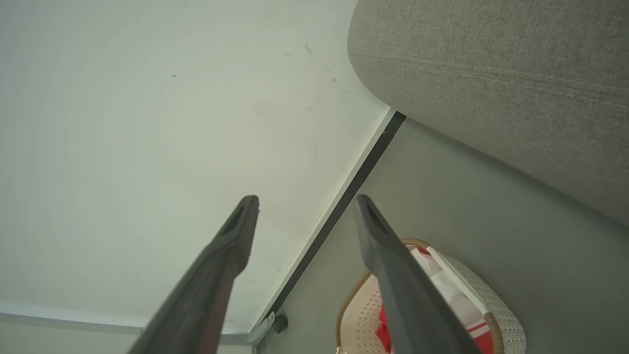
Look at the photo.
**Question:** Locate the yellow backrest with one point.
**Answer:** No yellow backrest in view

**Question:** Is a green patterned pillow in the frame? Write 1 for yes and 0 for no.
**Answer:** 0

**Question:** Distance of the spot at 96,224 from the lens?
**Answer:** 63.6 cm

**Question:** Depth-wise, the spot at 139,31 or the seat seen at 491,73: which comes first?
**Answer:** The seat seen at 491,73

